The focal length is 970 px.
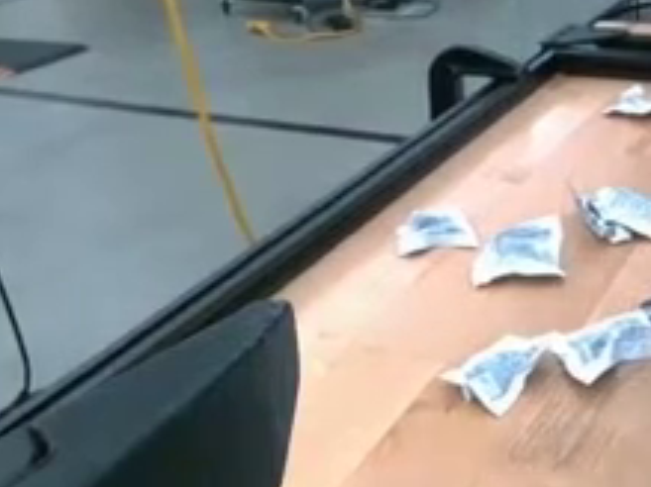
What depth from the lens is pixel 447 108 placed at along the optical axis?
79.0 centimetres

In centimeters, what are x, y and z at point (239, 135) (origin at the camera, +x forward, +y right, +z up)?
(269.5, -22.3, 29.8)

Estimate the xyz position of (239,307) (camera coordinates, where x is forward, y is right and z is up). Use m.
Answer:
(0.520, -0.042, -0.032)

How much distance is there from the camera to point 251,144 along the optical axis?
8.659 feet

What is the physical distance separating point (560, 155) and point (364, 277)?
0.638ft

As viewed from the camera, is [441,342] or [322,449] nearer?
[322,449]

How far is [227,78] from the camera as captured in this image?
10.265 ft

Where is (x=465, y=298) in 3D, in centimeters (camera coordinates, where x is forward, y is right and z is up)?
(49.4, 7.2, -2.8)

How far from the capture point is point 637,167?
1.998 ft

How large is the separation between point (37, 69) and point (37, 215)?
3.869ft

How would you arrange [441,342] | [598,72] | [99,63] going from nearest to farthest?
[441,342]
[598,72]
[99,63]

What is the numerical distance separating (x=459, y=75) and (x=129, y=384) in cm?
73.3

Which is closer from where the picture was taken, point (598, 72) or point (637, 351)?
point (637, 351)

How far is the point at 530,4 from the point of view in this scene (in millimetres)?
3549

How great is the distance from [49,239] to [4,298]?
33.2 cm

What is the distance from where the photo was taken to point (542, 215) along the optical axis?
565 mm

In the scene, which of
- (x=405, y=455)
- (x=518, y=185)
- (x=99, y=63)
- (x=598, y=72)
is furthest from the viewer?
(x=99, y=63)

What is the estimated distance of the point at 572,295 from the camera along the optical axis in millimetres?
480

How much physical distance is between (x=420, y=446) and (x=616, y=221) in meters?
0.211

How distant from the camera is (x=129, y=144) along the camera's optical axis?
2.797 meters

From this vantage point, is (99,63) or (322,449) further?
(99,63)

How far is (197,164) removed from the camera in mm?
2598

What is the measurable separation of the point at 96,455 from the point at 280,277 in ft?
1.523
